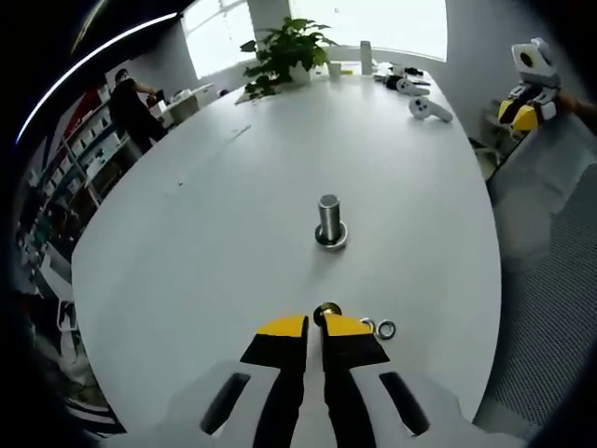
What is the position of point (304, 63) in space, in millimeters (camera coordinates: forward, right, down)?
(593, -24, -666)

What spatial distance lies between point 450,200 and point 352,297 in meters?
0.208

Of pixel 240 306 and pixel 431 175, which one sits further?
pixel 431 175

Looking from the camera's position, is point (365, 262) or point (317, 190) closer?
point (365, 262)

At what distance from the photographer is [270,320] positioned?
0.184 meters

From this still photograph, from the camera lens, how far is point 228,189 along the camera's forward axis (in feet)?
1.054

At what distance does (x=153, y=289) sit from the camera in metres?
0.219

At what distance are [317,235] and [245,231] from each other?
105 mm

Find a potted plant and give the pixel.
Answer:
(288, 50)

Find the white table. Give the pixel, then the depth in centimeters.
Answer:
[215,234], 26.4 centimeters

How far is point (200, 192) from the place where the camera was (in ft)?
1.096

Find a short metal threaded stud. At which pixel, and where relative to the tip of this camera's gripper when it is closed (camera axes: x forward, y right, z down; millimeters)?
(328, 217), offset (59, 20, -61)

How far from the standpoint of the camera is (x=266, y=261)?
0.227 m

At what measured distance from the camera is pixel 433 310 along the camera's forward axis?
0.162m

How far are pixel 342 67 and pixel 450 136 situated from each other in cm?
114.7

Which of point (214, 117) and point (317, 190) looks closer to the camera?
point (317, 190)

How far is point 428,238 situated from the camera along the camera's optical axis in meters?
0.212

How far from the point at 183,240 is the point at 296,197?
19.3cm

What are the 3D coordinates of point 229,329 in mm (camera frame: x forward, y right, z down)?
(181, -87, 111)

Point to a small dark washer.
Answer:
[326,314]

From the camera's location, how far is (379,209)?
0.816 feet
